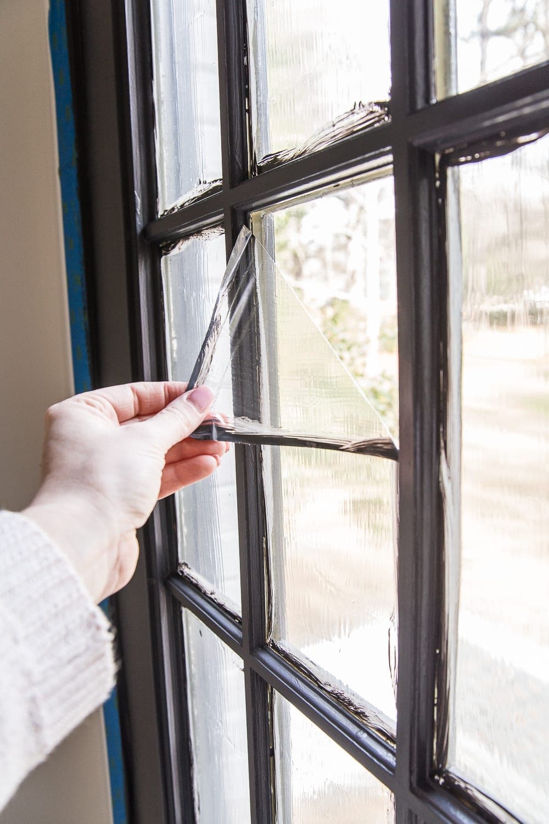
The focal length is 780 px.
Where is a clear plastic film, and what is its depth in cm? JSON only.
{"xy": [277, 376], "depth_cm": 49.2}
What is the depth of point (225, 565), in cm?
63.7
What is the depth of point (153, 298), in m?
0.657
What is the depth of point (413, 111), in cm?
37.6
